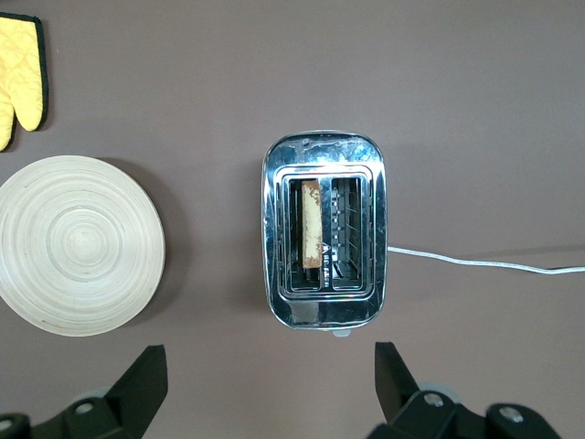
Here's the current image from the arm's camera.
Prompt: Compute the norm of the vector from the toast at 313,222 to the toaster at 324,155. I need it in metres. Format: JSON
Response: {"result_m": 0.085}

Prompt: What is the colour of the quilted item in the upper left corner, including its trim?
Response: Yellow with dark trim

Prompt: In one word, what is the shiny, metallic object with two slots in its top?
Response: Toaster

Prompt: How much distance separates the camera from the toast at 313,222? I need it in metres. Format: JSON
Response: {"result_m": 0.405}

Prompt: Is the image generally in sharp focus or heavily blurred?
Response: The image is generally in sharp focus.

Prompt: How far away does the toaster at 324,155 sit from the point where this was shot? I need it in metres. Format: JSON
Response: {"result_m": 0.426}

